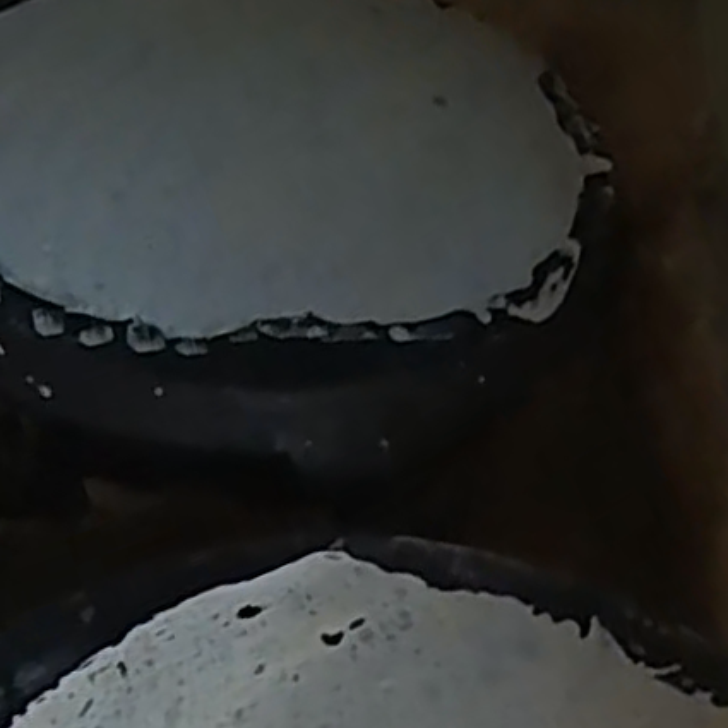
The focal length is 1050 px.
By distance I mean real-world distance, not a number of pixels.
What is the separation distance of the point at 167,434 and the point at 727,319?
56.1 centimetres

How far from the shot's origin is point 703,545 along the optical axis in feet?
3.139

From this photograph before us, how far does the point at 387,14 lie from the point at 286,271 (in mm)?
312

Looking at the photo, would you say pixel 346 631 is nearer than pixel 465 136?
Yes

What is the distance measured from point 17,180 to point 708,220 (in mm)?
625

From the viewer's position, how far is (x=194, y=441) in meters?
0.656

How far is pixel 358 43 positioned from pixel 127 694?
22.43 inches

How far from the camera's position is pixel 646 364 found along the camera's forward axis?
1.048m

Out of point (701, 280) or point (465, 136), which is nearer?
point (465, 136)

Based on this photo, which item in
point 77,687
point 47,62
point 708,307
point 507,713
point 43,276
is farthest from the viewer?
point 708,307

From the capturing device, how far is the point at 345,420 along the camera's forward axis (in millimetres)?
669

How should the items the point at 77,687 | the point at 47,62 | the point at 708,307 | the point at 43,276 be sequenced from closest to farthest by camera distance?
the point at 77,687, the point at 43,276, the point at 47,62, the point at 708,307

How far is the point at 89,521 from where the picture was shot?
0.763m

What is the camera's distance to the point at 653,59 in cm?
100.9

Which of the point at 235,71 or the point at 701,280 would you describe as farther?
the point at 701,280

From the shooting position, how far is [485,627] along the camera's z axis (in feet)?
1.865

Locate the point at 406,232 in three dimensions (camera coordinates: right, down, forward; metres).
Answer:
(0.029, -0.093, 0.742)

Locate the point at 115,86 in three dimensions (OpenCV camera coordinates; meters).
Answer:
(-0.190, -0.212, 0.781)

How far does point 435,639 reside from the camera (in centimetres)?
56.0

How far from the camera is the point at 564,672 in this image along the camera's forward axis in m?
0.552

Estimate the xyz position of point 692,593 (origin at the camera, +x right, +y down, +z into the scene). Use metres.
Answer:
(0.282, 0.197, 0.939)

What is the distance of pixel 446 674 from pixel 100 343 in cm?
29.1

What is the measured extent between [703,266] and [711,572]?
277mm
